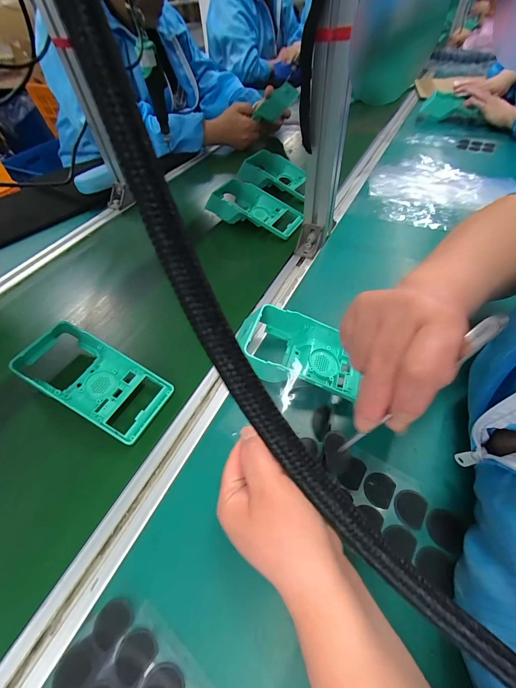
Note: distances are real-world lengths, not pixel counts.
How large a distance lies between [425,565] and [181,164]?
0.937m

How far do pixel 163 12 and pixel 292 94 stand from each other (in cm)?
51.3

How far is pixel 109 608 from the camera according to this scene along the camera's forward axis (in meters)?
0.234

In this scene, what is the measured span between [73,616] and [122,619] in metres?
0.041

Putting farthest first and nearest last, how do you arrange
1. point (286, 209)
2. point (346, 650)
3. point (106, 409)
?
point (286, 209), point (106, 409), point (346, 650)

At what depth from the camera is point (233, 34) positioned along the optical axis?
4.086ft

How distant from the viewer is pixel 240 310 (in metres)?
0.621

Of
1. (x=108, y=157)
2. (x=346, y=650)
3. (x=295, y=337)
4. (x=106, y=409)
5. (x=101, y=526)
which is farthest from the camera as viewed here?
(x=108, y=157)

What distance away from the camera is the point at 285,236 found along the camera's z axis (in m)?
0.537

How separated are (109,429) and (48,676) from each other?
0.598 feet

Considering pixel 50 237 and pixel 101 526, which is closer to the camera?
pixel 101 526

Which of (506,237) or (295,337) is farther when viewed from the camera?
(295,337)

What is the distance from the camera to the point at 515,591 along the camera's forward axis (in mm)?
159

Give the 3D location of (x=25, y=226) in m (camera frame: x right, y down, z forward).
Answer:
(-0.505, -0.254, 0.637)

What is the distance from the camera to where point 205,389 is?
0.353 meters

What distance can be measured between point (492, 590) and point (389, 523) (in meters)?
0.093

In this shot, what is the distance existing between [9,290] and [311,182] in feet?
1.735

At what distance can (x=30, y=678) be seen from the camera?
0.213 m

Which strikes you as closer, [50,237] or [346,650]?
[346,650]

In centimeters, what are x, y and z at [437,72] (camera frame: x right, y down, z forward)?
(68.6, -103.9, 112.5)

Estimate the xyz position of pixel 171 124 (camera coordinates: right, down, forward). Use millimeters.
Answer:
(-237, -597, 801)

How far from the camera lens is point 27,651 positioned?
222 millimetres

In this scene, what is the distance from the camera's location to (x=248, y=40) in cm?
128.4
